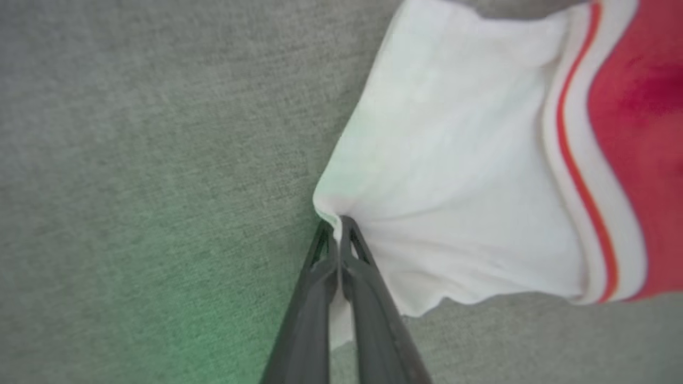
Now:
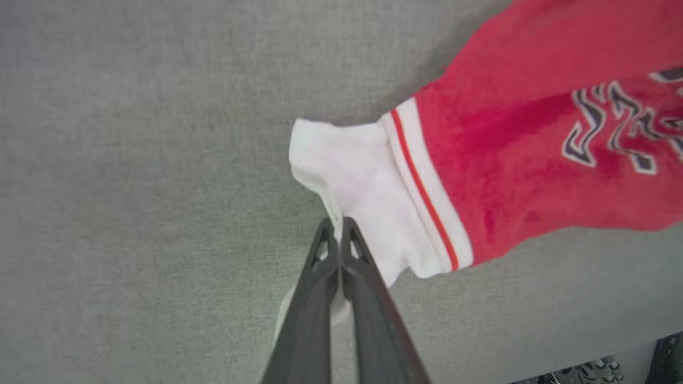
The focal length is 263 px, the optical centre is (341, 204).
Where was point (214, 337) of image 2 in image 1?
out of view
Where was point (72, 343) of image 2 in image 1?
out of view
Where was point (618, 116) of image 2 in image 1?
out of view
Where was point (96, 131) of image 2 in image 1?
out of view
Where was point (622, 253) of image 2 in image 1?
out of view
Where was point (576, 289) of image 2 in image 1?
out of view
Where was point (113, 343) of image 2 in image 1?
out of view
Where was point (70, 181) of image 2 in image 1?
out of view
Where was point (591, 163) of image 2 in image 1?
out of view
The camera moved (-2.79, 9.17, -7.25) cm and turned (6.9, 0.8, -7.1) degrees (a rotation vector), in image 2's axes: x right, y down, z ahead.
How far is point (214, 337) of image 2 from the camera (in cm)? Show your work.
In image 1: out of view, so can't triangulate
Estimated depth ≈ 15.9 cm
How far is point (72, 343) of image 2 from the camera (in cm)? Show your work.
In image 1: out of view, so can't triangulate
Estimated depth ≈ 14.7 cm
